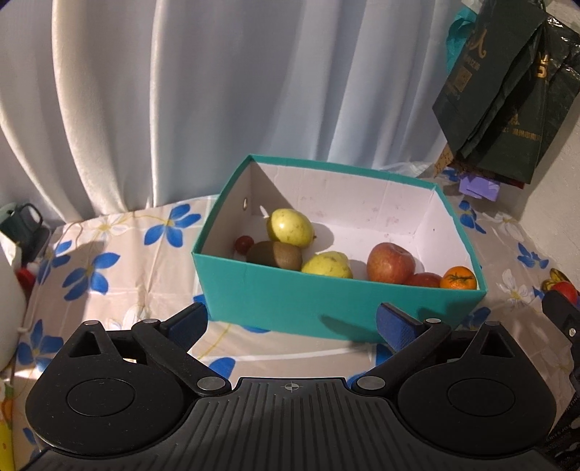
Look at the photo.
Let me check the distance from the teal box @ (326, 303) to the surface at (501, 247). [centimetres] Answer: 44.3
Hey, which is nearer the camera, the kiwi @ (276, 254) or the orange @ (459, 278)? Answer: orange
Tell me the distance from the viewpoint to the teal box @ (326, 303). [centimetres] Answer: 24.0
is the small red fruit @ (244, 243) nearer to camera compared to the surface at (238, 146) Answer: Yes.
